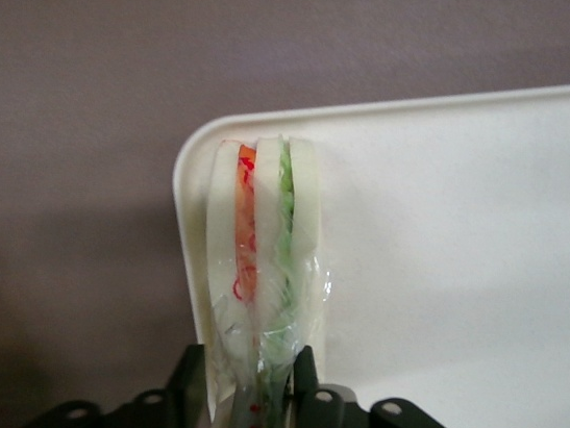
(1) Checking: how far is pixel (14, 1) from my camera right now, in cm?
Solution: 20.4 cm
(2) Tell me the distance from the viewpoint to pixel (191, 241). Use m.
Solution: 0.217 m
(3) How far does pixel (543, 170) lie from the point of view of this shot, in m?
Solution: 0.208 m
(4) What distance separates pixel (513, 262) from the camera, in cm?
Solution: 21.7 cm
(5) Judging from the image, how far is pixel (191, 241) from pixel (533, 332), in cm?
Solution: 20.0 cm
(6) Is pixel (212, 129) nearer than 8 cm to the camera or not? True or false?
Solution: false
